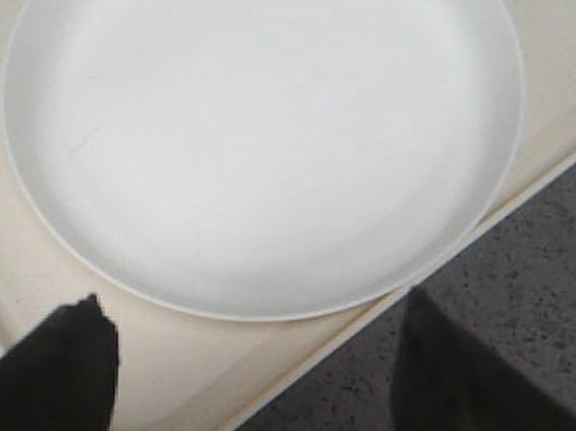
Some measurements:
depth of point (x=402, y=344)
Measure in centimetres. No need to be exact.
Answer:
12cm from the camera.
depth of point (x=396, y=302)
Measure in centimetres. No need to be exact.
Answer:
I'd estimate 27cm.
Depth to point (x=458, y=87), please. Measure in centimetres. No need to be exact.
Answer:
Point (x=458, y=87) sits about 30cm away.
